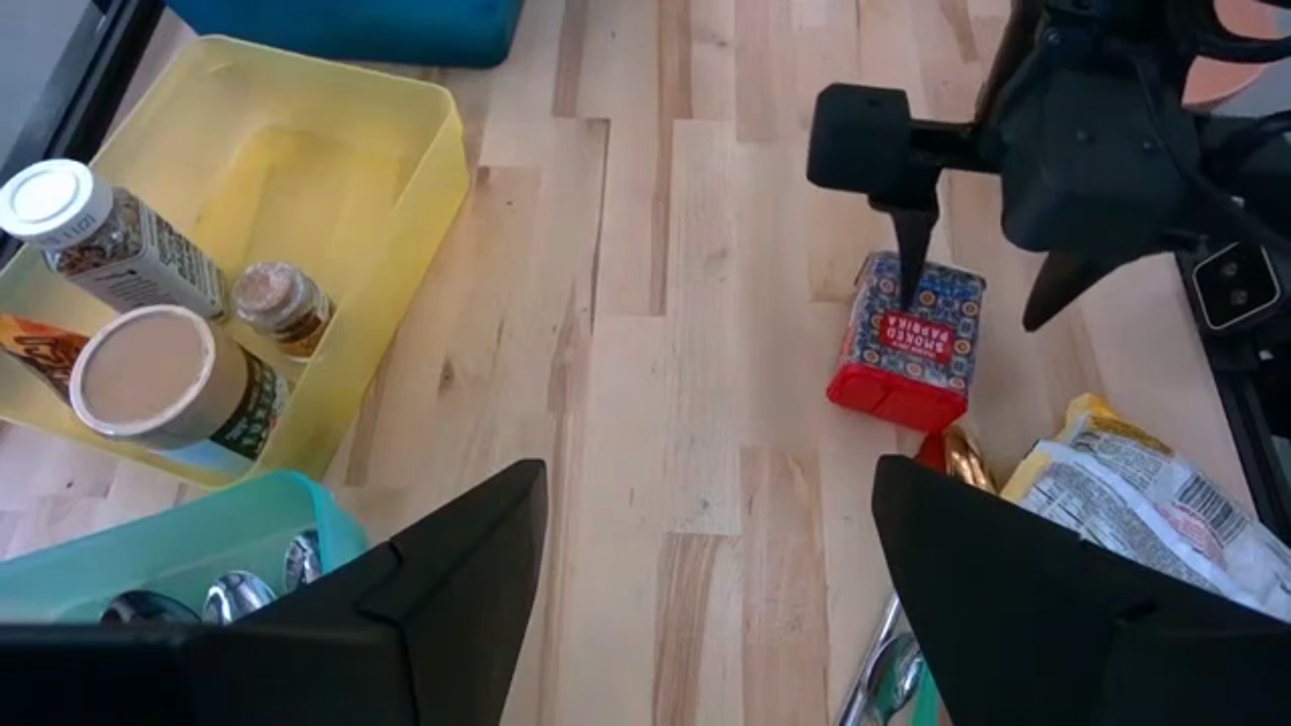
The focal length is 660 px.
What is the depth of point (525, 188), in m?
0.436
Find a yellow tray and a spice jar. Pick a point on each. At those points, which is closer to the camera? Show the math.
Yellow tray: at (293, 154), depth ≈ 45.0 cm
Spice jar: at (113, 249), depth ≈ 32.4 cm
Depths: 32.4 < 45.0
Closer to the camera: spice jar
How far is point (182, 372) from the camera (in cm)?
26.7
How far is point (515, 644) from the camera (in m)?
0.091
